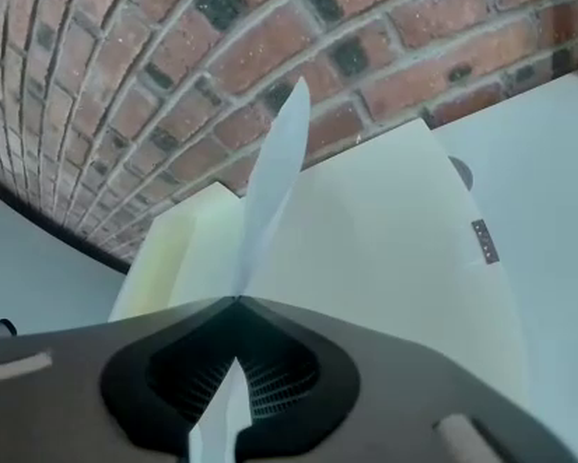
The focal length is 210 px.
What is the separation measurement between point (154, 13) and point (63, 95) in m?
0.22

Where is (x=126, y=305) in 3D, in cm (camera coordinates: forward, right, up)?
(31.2, -28.7, -14.8)

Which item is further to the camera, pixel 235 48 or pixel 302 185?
pixel 302 185

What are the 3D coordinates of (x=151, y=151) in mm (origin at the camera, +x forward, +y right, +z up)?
(276, -217, 126)

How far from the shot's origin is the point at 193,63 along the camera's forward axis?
169mm

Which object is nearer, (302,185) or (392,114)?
(392,114)

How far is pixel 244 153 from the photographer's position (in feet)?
0.93

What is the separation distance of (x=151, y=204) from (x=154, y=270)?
0.15m

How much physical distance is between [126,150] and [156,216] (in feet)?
0.69

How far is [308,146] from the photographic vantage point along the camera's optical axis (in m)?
0.27

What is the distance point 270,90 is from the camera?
0.20 metres

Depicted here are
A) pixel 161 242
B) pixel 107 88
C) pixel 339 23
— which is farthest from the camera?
pixel 161 242

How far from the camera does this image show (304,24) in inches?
5.70

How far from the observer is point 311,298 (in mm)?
213

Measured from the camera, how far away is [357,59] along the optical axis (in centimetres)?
17.4

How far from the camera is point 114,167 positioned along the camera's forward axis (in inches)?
11.94

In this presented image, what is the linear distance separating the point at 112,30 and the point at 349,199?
336 mm
